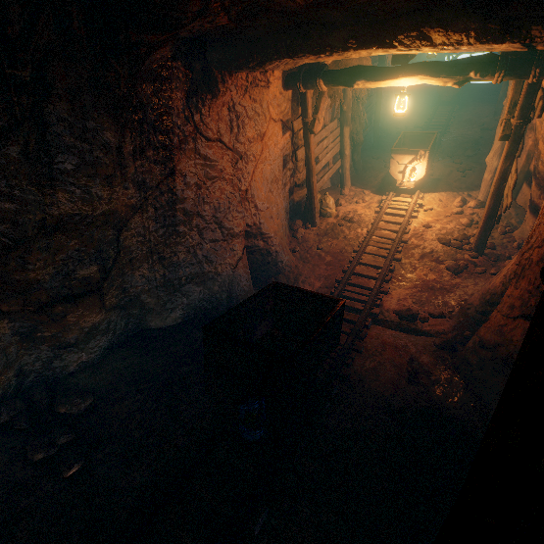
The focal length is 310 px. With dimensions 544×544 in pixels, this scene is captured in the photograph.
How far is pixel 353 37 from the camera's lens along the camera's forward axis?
11.6 feet

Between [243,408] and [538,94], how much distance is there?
23.2ft

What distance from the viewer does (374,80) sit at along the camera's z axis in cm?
592

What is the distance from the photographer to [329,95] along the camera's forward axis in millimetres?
7562

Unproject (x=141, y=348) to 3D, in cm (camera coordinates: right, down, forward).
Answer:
(-218, 128, 528)

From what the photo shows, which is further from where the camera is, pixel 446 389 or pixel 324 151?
pixel 324 151

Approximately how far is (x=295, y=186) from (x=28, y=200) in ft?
23.3

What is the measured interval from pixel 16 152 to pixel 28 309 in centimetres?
194

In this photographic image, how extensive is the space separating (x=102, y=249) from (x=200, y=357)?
219 centimetres

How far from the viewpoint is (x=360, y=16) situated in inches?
122

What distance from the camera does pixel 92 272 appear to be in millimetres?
4247

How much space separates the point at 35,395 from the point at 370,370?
4750 mm

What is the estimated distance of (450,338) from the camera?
562 cm

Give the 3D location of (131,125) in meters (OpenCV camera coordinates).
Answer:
(-1.87, -1.95, 4.17)

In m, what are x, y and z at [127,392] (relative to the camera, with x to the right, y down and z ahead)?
(-2.02, 1.69, 4.43)

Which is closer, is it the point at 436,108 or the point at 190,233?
the point at 190,233

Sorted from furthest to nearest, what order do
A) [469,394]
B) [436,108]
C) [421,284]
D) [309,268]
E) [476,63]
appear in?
[436,108]
[309,268]
[421,284]
[476,63]
[469,394]

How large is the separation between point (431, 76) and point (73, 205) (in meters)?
6.04

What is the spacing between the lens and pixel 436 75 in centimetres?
541

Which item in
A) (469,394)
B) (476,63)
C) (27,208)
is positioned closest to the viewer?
(27,208)

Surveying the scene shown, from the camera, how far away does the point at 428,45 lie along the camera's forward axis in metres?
3.38

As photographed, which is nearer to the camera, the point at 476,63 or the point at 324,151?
the point at 476,63

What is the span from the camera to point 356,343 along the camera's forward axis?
18.0 feet
